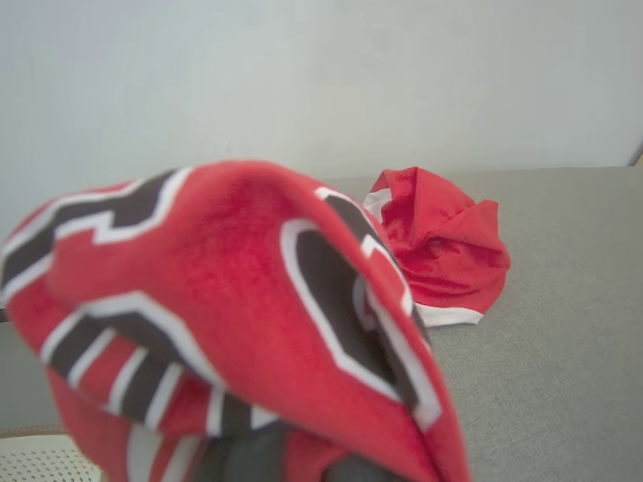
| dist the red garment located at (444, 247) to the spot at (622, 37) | 81.5 centimeters. |
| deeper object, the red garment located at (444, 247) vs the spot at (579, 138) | The spot at (579, 138). |
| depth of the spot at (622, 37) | 71.0 centimeters. |
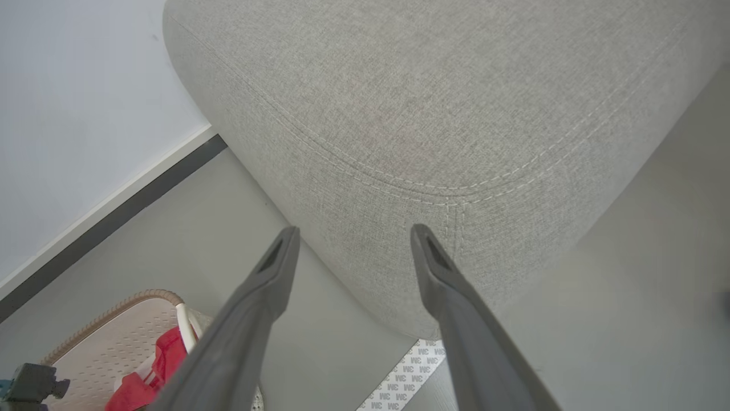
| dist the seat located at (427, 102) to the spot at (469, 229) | 7.2 centimeters. |
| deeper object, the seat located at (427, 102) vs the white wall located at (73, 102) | The white wall. |
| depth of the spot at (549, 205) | 15.0 centimeters. |
